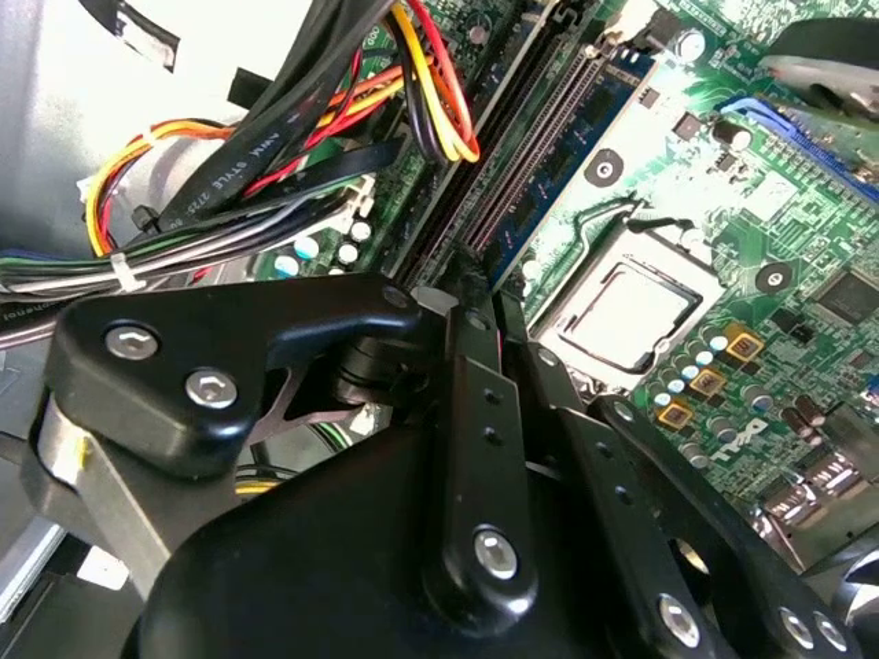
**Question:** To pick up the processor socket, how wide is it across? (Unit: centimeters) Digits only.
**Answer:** 5.4

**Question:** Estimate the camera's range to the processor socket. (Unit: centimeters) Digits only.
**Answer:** 18.3

